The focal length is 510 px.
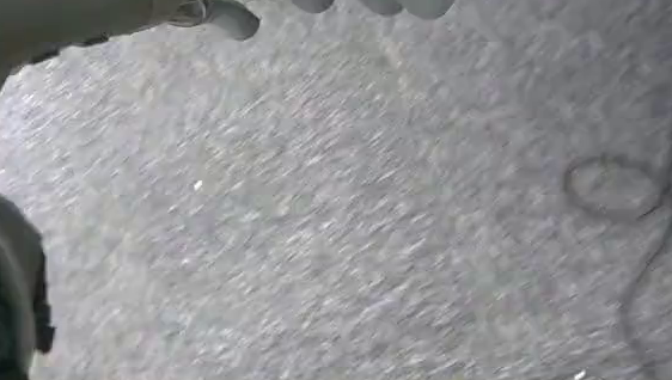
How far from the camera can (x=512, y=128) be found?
607 millimetres

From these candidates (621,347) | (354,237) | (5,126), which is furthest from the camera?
(5,126)

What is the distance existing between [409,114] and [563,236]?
240 millimetres

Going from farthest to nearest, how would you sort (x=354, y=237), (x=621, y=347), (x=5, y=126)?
1. (x=5, y=126)
2. (x=354, y=237)
3. (x=621, y=347)

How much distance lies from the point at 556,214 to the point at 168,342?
0.555 m

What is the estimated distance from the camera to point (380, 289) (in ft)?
2.068

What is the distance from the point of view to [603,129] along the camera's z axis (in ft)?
1.844

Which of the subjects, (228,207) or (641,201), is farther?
(228,207)

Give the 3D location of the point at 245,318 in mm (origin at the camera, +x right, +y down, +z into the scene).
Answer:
(-122, 173, 704)

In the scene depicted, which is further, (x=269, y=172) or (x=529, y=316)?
(x=269, y=172)

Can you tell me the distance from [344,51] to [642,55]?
378 mm

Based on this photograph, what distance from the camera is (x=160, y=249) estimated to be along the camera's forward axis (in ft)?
2.634

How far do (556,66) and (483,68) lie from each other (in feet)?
0.281

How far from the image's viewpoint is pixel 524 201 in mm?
580

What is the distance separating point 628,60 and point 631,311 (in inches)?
10.79

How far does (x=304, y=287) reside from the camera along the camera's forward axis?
2.222ft

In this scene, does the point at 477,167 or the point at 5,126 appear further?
the point at 5,126

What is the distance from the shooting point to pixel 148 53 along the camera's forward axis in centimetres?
92.3

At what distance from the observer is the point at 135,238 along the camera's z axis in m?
0.833

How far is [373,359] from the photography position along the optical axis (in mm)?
612

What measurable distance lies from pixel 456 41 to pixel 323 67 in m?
0.196

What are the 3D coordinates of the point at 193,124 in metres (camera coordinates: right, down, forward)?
(-0.235, -0.108, 0.835)

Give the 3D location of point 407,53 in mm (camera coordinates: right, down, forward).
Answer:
(98, -189, 696)
